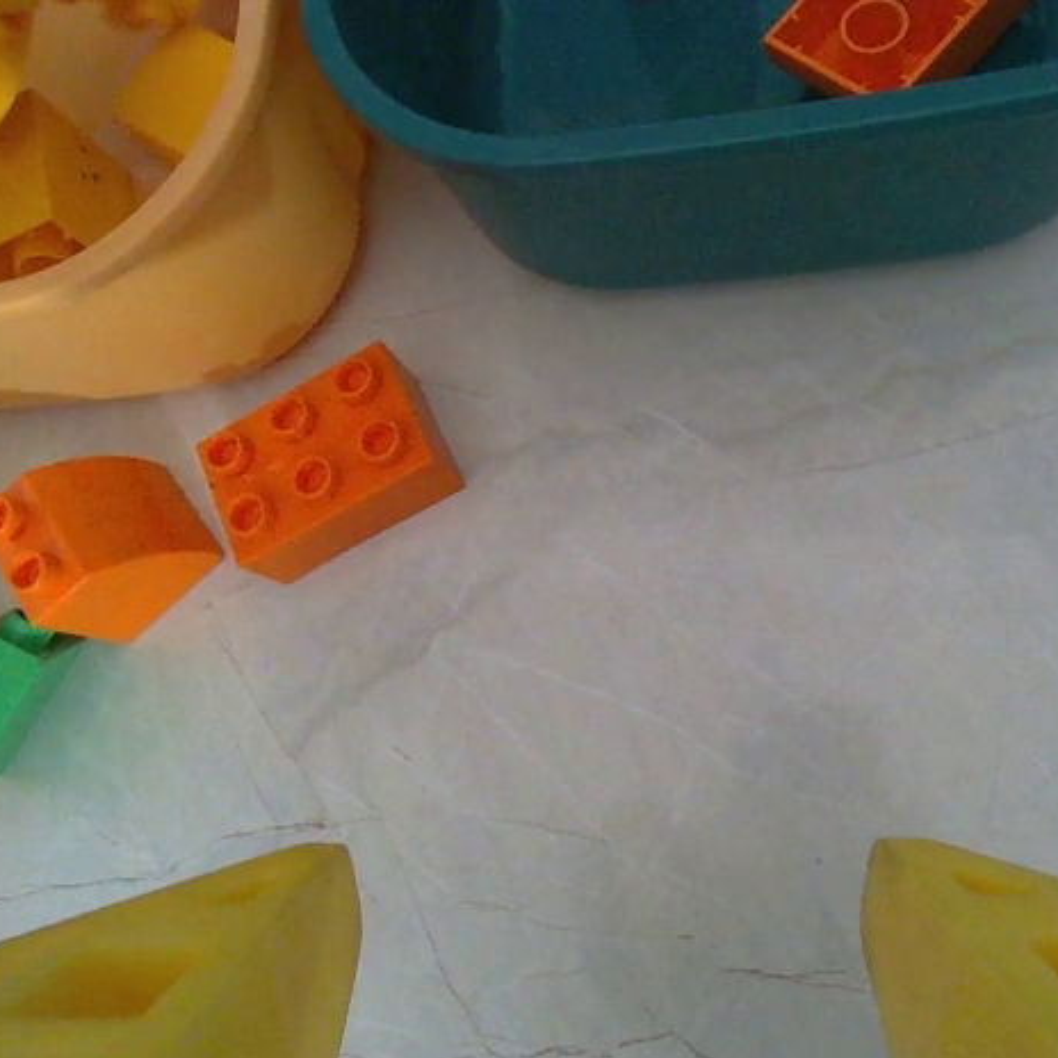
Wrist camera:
[request] Let's figure out how wide the orange brick at 343,457 is.
[reply] About 4.8 cm.
[request] Camera-to-yellow tub range?
[reply] About 17.4 cm.
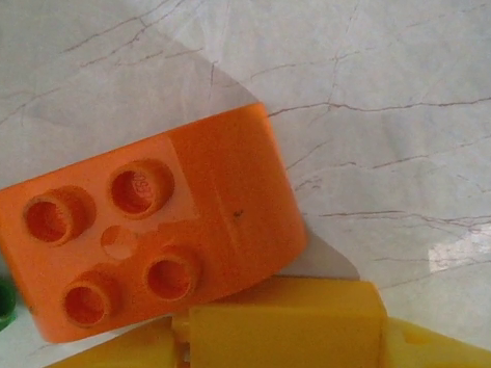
[request] Let's figure out how wide the curved orange plastic brick is.
[reply] About 3.1 cm.
[request] Camera-to-curved orange plastic brick range?
[reply] About 7.1 cm.
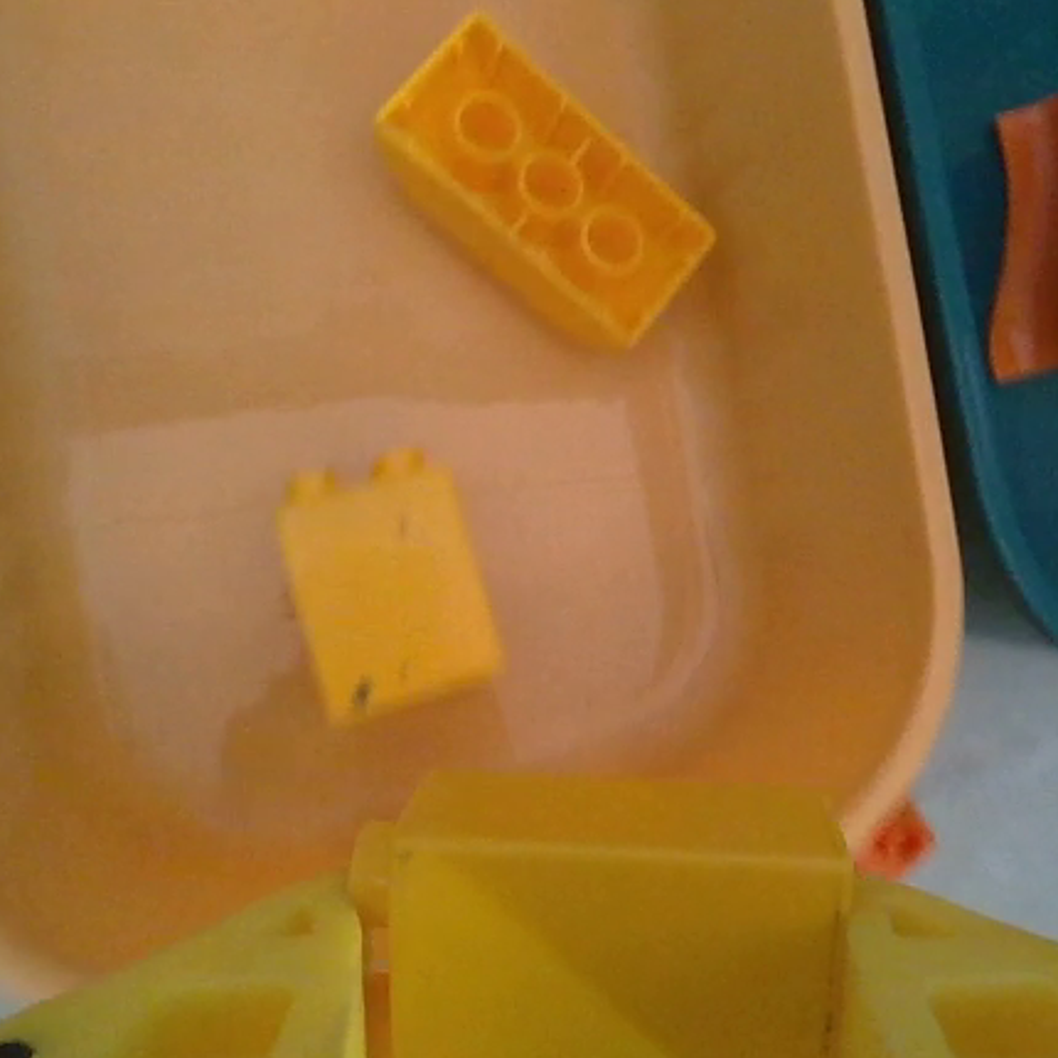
[request] Let's figure out how wide the yellow plastic brick at 493,148 is.
[reply] About 3.5 cm.
[request] Camera-to-yellow plastic brick at 493,148 range?
[reply] About 18.4 cm.
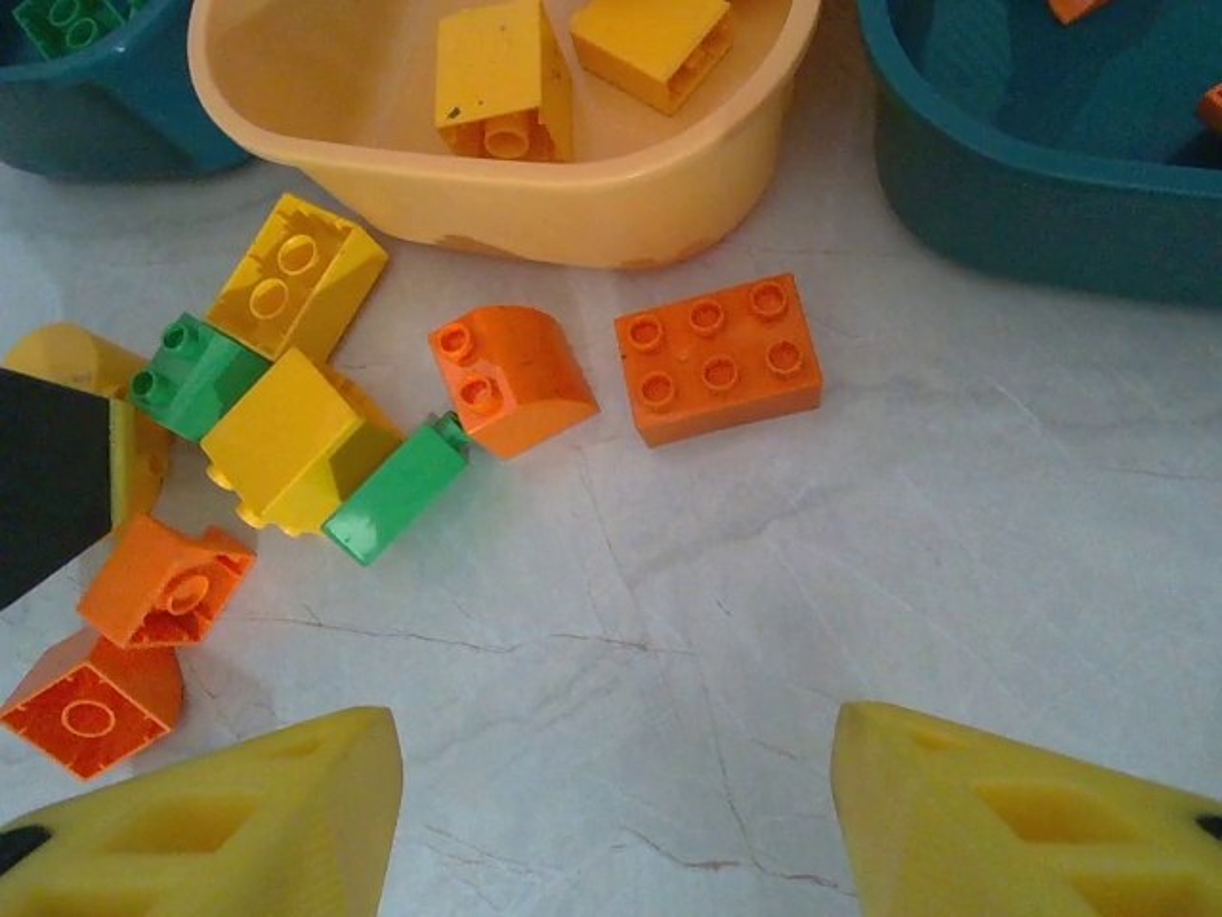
[request] Camera-to-larger green brick at 201,371 range?
[reply] About 21.6 cm.
